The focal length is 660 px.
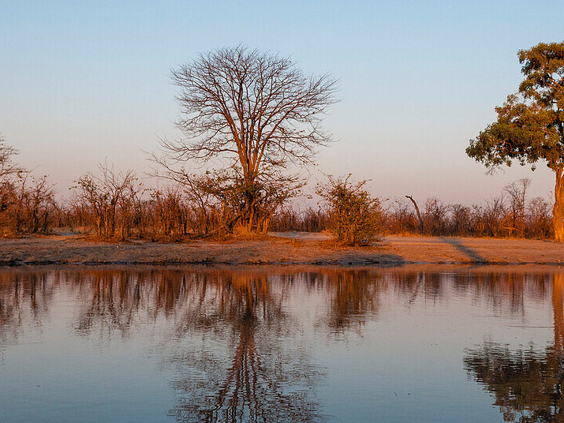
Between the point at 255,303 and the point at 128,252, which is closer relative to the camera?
the point at 255,303

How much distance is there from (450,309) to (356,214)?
47.4ft

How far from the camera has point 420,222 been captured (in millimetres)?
37683

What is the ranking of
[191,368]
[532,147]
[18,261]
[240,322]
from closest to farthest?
1. [191,368]
2. [240,322]
3. [18,261]
4. [532,147]

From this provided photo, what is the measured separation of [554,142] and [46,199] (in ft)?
77.5

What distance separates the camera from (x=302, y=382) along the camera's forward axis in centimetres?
610

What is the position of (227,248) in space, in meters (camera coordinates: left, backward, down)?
(1.98, -24.33, 1.37)

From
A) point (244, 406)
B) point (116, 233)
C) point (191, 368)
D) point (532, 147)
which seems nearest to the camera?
point (244, 406)

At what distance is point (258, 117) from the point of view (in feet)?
104

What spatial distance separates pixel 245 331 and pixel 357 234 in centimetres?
1739

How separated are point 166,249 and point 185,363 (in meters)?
17.3

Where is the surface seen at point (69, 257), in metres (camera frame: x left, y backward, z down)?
(7.02, -22.34, 1.53)

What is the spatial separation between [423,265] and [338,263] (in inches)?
119

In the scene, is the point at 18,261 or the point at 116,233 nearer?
the point at 18,261

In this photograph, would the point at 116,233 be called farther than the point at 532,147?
No

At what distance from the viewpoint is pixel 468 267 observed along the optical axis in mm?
22820

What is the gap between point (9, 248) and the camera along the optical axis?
73.6 ft

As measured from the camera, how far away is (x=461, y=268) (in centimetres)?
2192

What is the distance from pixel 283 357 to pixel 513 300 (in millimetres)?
7094

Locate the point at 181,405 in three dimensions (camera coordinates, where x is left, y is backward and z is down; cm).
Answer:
(80, -534, 155)

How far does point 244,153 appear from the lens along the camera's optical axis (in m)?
31.7

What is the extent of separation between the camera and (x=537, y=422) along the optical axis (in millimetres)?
4920

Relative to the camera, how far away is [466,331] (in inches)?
355
